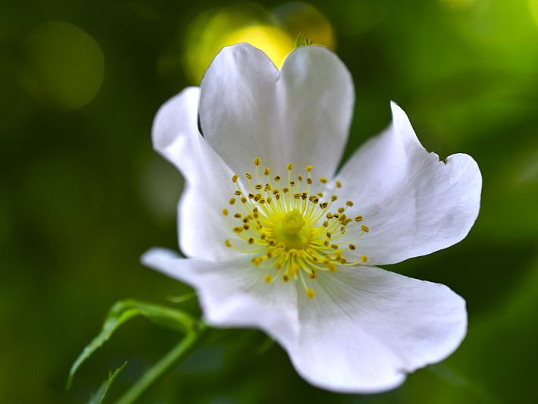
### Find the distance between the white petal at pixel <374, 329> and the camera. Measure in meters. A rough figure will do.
0.10 meters

